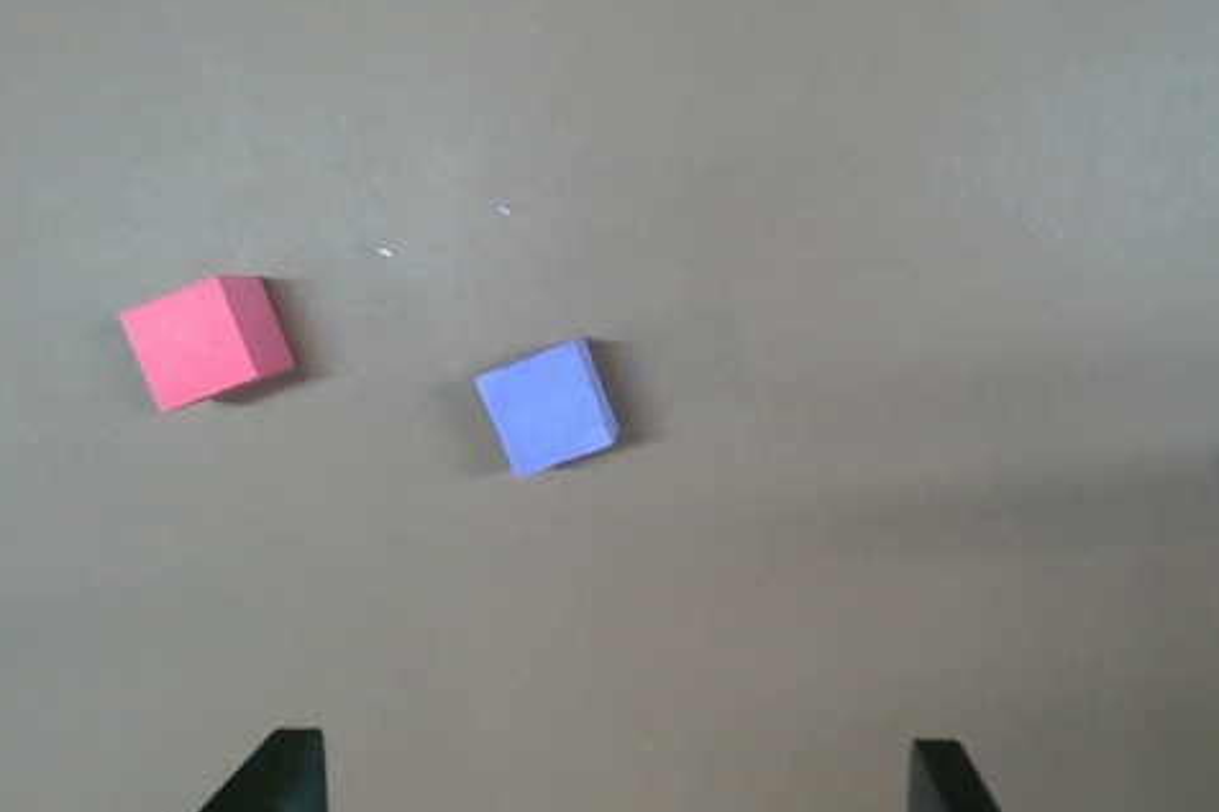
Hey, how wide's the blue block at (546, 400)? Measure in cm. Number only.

6.3

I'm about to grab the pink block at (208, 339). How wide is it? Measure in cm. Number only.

7.8

